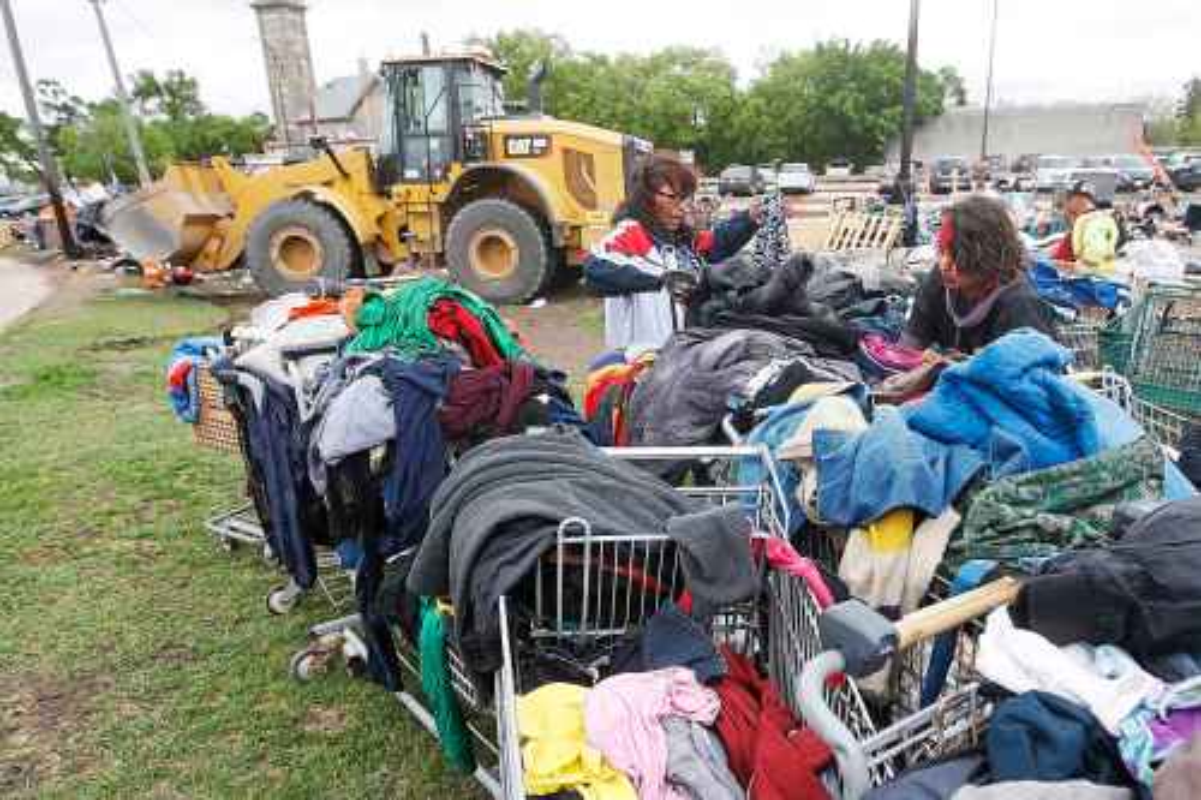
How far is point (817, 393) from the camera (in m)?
2.346
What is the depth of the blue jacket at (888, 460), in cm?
179.2
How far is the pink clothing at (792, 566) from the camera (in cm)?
167.8
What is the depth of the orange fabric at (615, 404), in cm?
305.9
